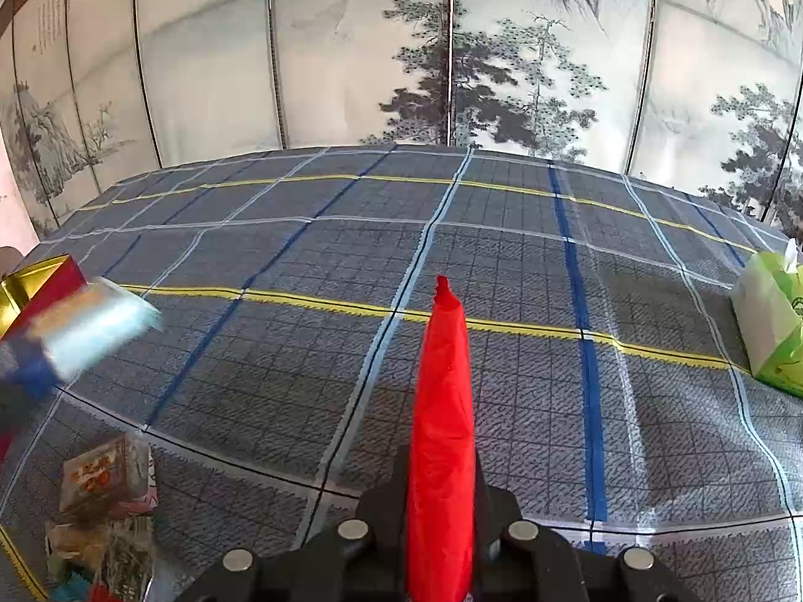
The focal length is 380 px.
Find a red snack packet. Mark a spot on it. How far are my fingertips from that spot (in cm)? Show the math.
Where the fingertips would meet: pixel (438, 461), depth ~ 12.9 cm
Red snack packet: pixel (441, 457), depth ~ 8.6 cm
Forward = object depth - fingertip depth = 8.6 - 12.9 = -4.3 cm
Right of the fingertips ~ 0.0 cm
Down from the fingertips ~ -1.3 cm
Straight-line distance = sqrt(forward**2 + right**2 + down**2) = sqrt((-4.3)**2 + 0.0**2 + (-1.3)**2) = 4.5 cm
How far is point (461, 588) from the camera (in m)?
0.066
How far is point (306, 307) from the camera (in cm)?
20.9
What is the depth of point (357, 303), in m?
0.212
